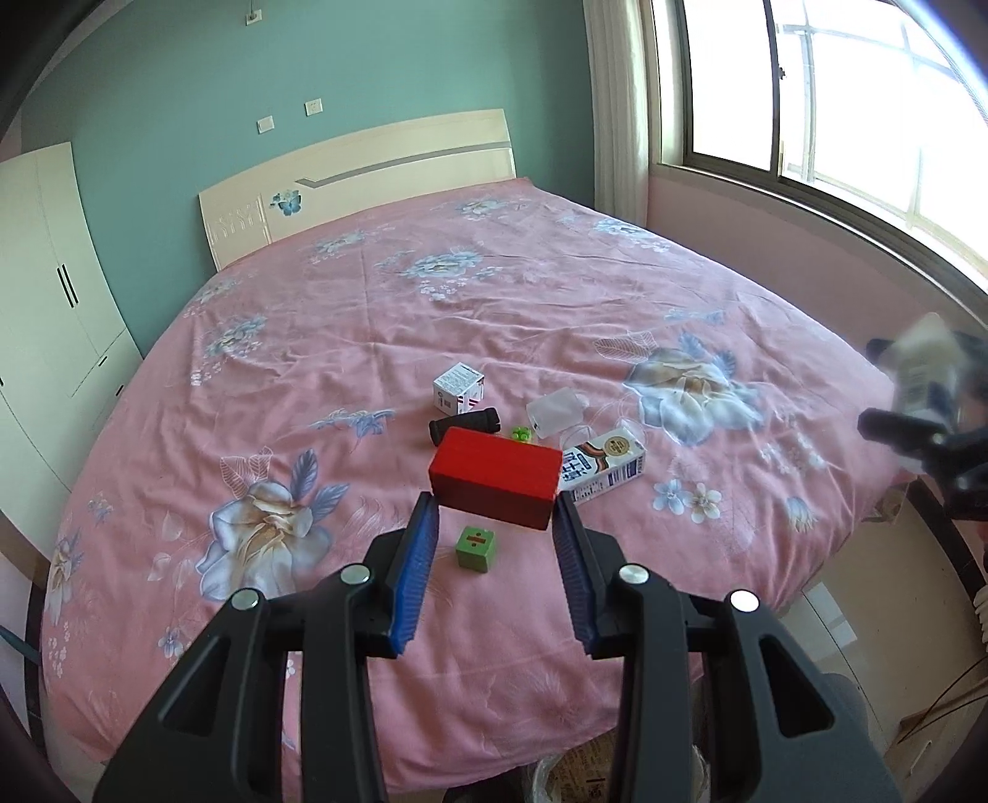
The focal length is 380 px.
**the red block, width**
~1.0 inches

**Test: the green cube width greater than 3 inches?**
nope

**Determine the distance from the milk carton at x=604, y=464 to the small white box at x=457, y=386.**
~8.4 inches

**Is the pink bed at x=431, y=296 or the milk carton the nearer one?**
the milk carton

